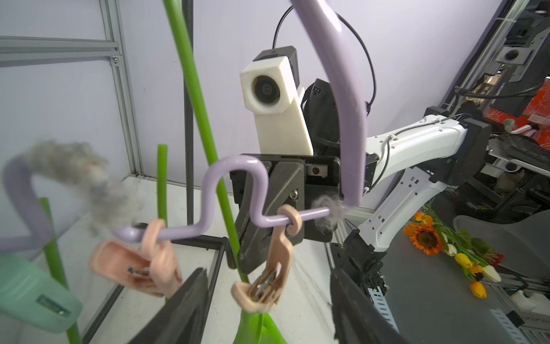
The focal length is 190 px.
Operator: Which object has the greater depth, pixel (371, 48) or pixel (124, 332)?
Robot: Pixel (371, 48) lies farther out.
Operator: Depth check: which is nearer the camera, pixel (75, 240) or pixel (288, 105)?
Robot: Pixel (288, 105) is closer to the camera.
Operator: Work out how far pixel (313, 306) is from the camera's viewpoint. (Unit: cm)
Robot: It's about 47.0 cm away.
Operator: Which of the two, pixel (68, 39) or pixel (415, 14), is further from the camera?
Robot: Farther: pixel (415, 14)
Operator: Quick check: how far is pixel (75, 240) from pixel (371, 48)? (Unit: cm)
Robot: About 91.7 cm.
